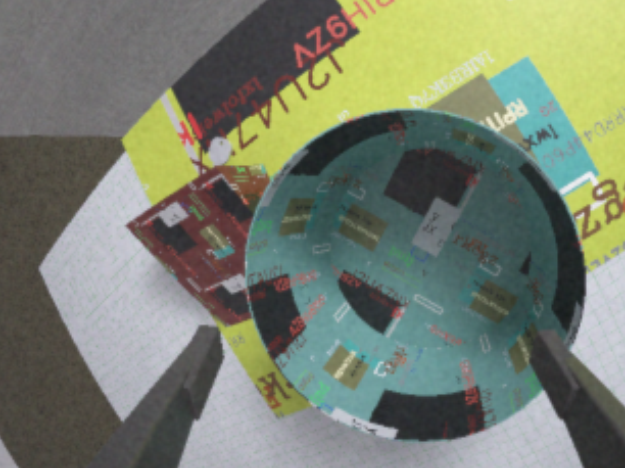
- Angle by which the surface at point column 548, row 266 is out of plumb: 8 deg
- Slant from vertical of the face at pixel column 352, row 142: 7 deg
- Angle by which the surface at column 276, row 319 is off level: 84 deg
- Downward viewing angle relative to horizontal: 66 deg
